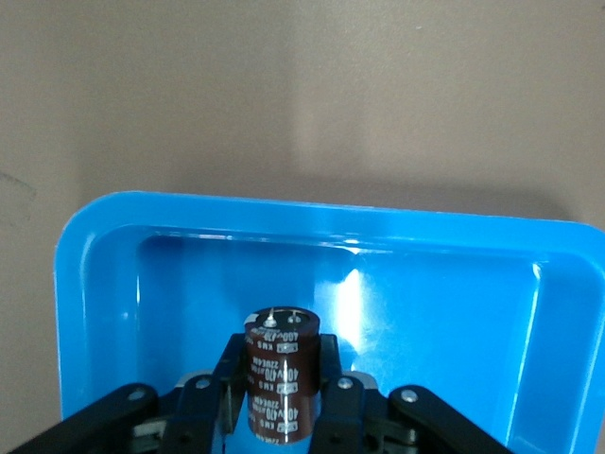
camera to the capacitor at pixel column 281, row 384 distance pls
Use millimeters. Approx. 133 millimeters
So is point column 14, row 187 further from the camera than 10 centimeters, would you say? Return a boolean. True
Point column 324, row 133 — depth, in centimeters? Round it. Approx. 18 centimeters
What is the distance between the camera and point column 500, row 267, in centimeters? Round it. Approx. 19 centimeters
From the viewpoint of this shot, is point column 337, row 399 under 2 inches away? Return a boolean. False
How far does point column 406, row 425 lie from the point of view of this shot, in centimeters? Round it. Approx. 10 centimeters
